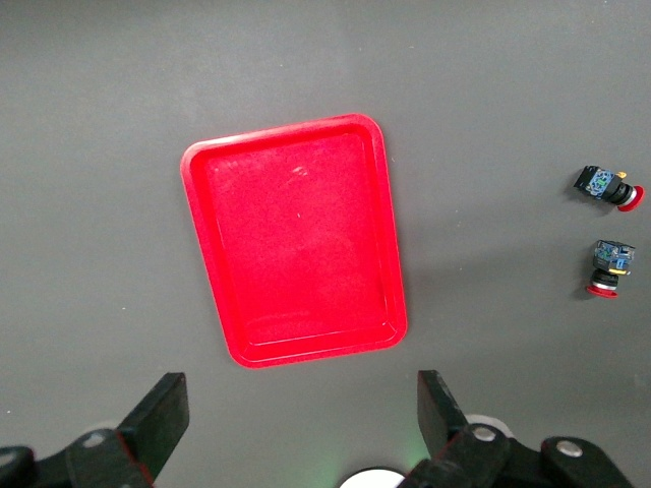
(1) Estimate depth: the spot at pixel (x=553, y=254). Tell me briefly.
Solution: Depth: 57.4 cm.
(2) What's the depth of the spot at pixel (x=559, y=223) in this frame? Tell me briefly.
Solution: 56.1 cm, roughly.
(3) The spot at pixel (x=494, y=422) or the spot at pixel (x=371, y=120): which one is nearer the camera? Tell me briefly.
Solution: That would be the spot at pixel (x=371, y=120).
